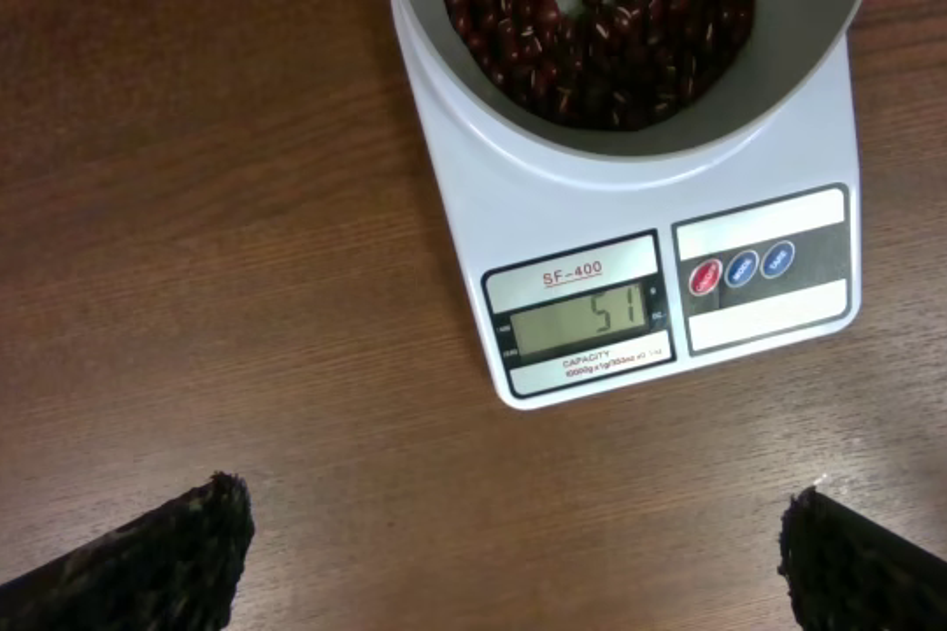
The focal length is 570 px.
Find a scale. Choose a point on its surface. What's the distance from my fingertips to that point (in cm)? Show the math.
Where the fingertips would meet: at (522, 517), depth: about 9.5 cm
Scale: at (656, 242), depth: about 21.4 cm
Ahead = object depth - fingertip depth = 21.4 - 9.5 = 11.9 cm
Right of the fingertips: about 4.9 cm
Down from the fingertips: about -6.1 cm
Total distance = sqrt(ahead^2 + right^2 + down^2) = sqrt(11.9^2 + 4.9^2 + (-6.1)^2) = 14.2 cm
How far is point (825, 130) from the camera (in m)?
0.206
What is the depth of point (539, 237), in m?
0.210
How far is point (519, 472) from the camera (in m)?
0.257
